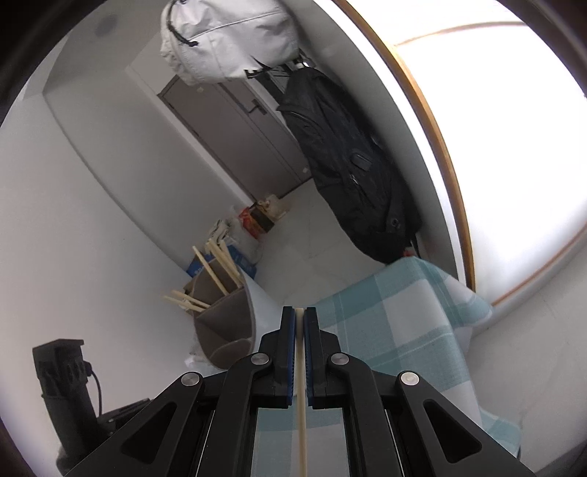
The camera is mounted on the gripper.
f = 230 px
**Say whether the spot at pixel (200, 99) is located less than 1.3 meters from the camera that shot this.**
no

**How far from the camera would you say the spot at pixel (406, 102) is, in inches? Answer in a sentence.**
In this image, the depth of the spot at pixel (406, 102) is roughly 7.1 inches.

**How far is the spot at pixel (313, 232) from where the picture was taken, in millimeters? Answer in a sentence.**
The distance between the lens and the spot at pixel (313, 232) is 1486 millimeters.

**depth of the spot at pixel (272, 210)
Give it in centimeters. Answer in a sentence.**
The z-distance from the camera to the spot at pixel (272, 210) is 203.7 centimeters.

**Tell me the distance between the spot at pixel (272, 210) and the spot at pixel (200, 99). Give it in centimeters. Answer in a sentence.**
The distance from the spot at pixel (272, 210) to the spot at pixel (200, 99) is 152.1 centimeters.

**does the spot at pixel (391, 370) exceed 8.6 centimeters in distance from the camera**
yes

